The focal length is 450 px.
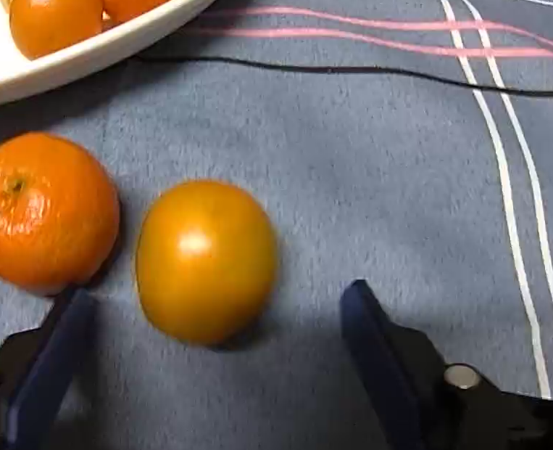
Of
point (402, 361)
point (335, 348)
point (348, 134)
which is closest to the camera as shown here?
point (402, 361)

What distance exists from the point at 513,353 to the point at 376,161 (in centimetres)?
7.8

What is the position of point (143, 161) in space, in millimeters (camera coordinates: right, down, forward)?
(-43, -21, 141)

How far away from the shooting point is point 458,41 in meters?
0.171

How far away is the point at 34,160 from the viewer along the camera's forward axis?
0.101 m

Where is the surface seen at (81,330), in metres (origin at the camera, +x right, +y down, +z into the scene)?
(-0.049, 0.028, 0.105)

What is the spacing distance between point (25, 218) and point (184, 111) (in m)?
0.073

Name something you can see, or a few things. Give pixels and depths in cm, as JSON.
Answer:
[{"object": "tangerine", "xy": [43, 209], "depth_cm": 9.9}, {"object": "yellow-orange fruit", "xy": [206, 260], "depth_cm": 9.6}]

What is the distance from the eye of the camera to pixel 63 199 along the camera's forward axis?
101 mm

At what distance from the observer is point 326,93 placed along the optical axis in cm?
16.0

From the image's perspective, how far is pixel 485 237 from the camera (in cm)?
13.7

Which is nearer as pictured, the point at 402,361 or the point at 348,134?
the point at 402,361

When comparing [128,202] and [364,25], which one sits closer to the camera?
[128,202]

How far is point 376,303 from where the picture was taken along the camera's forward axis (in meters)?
0.104

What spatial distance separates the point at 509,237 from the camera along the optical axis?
13.8 cm

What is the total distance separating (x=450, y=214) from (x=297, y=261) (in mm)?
54

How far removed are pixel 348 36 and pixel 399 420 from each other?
0.146 meters

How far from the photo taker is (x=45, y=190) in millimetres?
100
